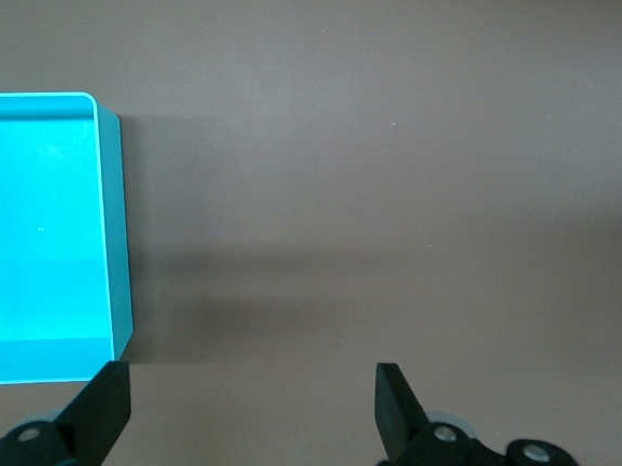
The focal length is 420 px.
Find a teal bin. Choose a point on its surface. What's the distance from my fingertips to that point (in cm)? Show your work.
Where the fingertips would meet: at (254, 370), depth: about 16.4 cm
Teal bin: at (32, 298), depth: about 56.1 cm
Forward = object depth - fingertip depth = 56.1 - 16.4 = 39.7 cm
Right of the fingertips: about -32.6 cm
Down from the fingertips: about 5.5 cm
Distance = sqrt(forward^2 + right^2 + down^2) = sqrt(39.7^2 + (-32.6)^2 + 5.5^2) = 51.7 cm
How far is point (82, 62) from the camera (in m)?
0.526
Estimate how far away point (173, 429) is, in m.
0.596
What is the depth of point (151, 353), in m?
0.579
